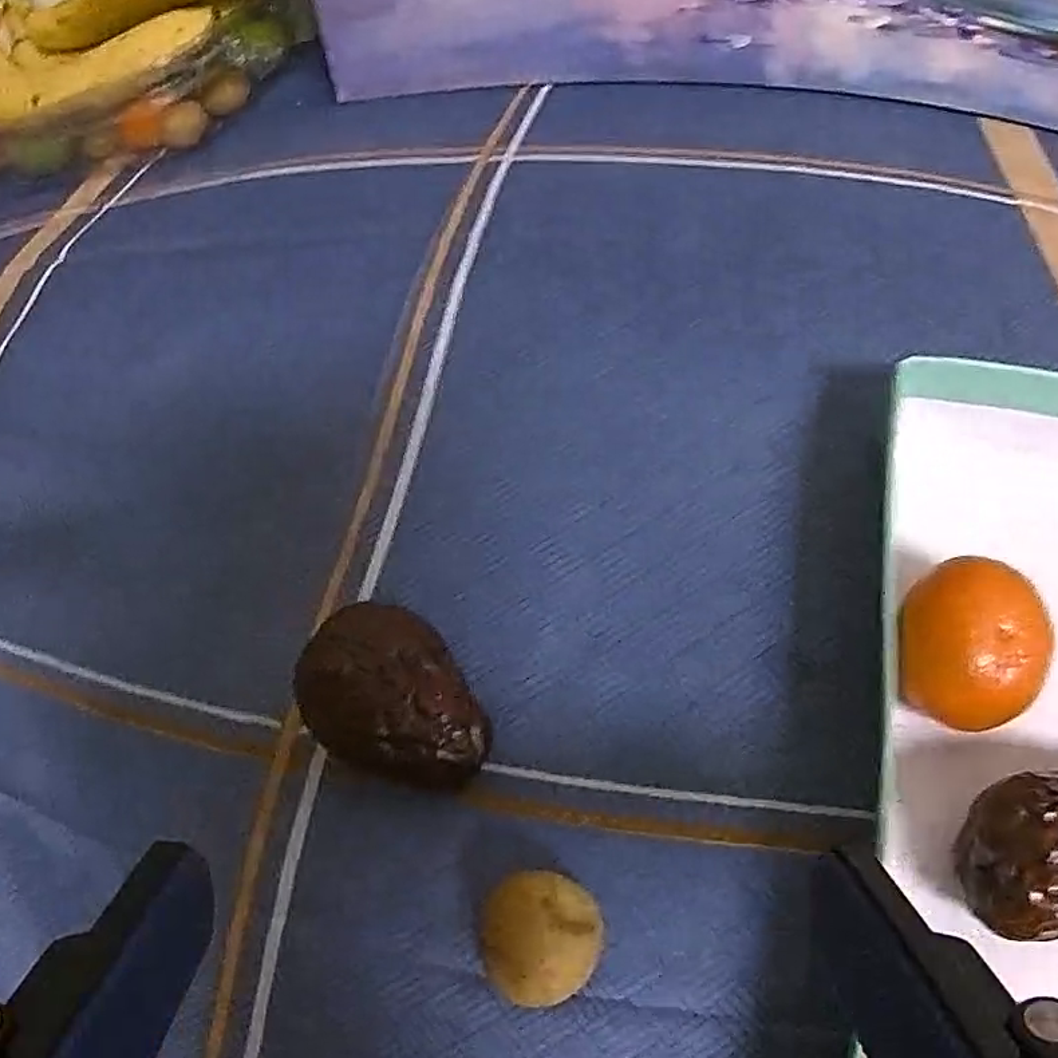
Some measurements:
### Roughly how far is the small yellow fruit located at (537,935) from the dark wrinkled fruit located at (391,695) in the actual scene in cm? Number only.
5.5

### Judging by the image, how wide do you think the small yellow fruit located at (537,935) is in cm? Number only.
2.4

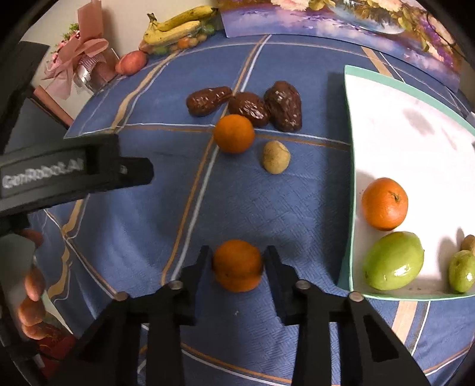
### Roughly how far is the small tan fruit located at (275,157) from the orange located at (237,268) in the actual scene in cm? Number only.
8.7

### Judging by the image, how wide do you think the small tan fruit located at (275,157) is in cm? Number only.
2.3

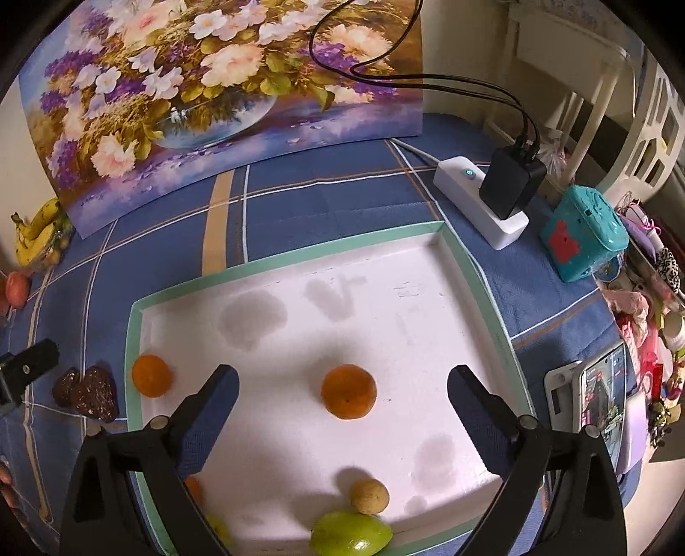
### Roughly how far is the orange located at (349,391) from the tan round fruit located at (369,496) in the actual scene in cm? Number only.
7.1

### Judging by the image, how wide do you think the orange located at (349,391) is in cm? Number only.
3.5

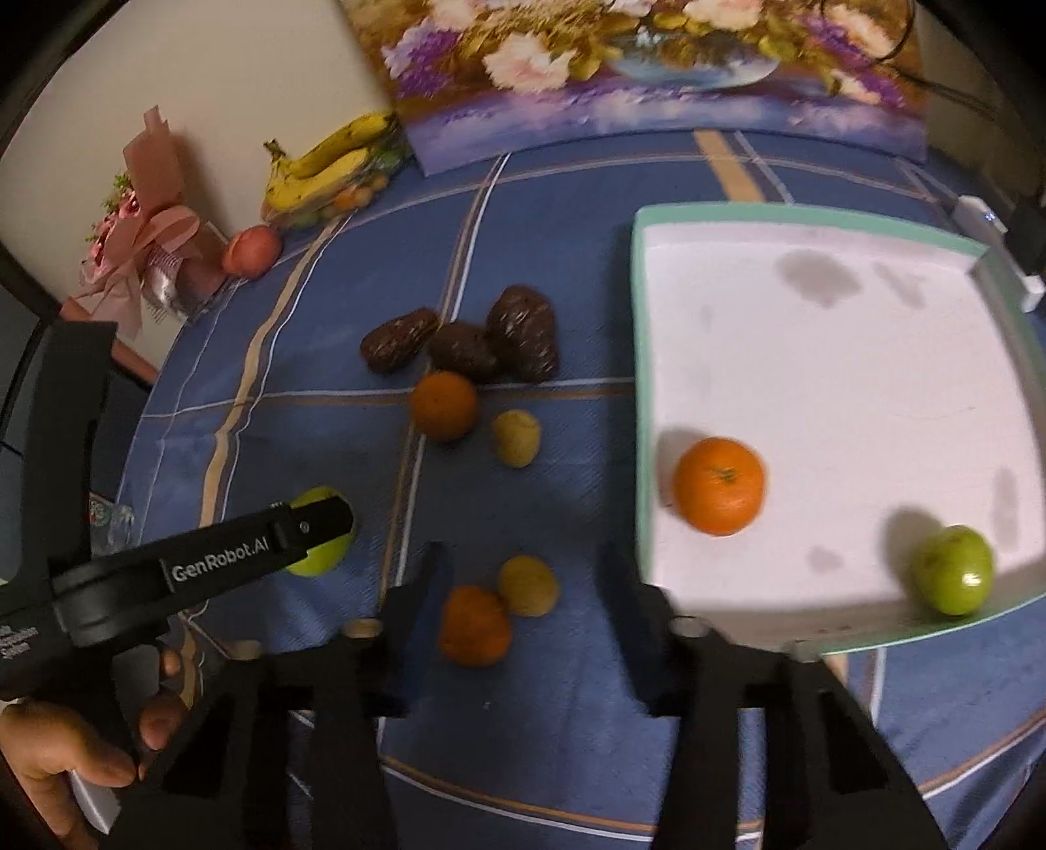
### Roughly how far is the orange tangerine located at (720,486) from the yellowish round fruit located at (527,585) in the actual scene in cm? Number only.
8.3

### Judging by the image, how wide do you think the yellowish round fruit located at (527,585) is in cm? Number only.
2.3

